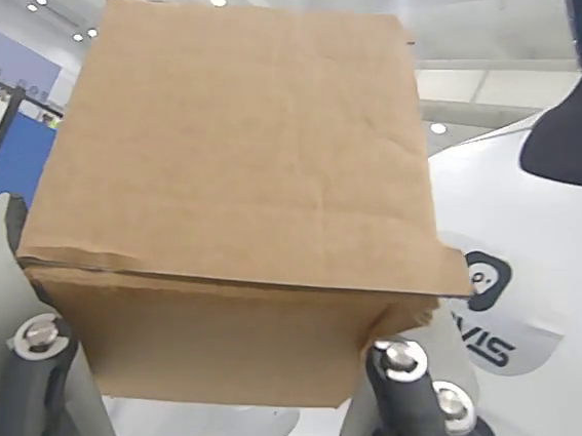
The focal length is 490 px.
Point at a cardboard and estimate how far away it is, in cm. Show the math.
Pixel: (230, 221)
Edge pixels: (37, 193), (433, 217)
Size in pixels = √((433 − 37)² + (217 − 193)²) = 397 px
Real size ≈ 7.7 cm
Depth = focal length × real size ÷ size in pixels = 490 × 7.7 ÷ 397 = 9.5 cm
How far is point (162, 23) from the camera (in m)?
0.12
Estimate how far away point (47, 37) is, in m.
7.32
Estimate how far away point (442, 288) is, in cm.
9.0
